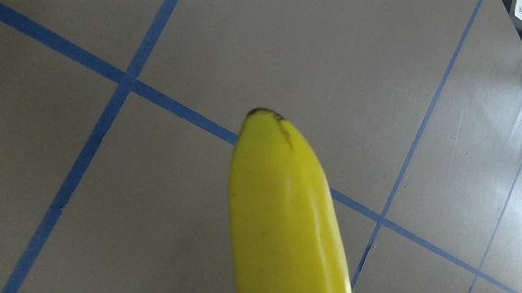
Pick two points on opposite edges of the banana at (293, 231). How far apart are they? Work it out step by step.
Real span: about 3.5 cm
Edge pixels: (232, 238), (337, 227)
Span in the image = sqrt((337 - 232)^2 + (238 - 227)^2) = 106 px
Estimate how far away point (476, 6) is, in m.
0.629
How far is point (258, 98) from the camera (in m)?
0.405
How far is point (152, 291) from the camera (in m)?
0.375
